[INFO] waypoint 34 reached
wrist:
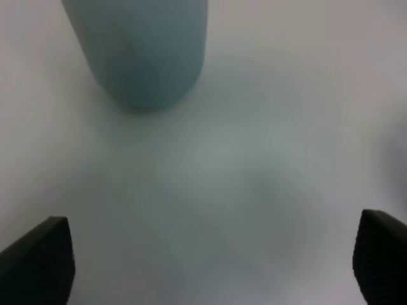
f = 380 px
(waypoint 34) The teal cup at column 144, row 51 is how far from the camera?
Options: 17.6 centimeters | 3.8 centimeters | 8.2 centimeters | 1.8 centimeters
17.6 centimeters
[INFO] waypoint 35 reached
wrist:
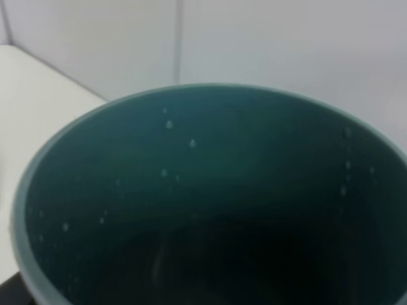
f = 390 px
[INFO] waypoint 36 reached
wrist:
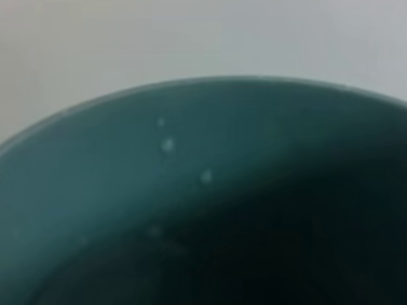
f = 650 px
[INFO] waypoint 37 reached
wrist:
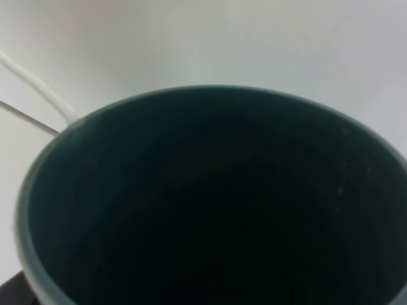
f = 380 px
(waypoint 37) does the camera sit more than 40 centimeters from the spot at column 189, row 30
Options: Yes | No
No
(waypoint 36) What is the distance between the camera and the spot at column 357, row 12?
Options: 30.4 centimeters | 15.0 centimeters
30.4 centimeters
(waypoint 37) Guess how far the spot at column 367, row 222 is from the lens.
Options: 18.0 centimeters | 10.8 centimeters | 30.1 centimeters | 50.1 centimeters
10.8 centimeters
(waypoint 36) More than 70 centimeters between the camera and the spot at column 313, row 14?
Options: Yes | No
No
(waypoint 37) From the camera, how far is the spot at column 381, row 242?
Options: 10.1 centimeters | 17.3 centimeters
10.1 centimeters
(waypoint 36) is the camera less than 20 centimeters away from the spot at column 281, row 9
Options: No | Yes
No
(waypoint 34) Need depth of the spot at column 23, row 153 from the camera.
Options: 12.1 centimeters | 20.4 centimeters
20.4 centimeters
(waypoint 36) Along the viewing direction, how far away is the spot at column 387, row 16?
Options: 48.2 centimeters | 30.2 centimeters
30.2 centimeters
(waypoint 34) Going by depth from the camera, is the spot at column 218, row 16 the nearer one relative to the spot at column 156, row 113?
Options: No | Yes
No
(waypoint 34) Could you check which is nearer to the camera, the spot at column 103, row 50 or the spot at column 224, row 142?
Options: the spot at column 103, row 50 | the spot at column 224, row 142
the spot at column 103, row 50
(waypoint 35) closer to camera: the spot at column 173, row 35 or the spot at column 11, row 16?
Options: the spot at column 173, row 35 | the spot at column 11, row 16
the spot at column 173, row 35
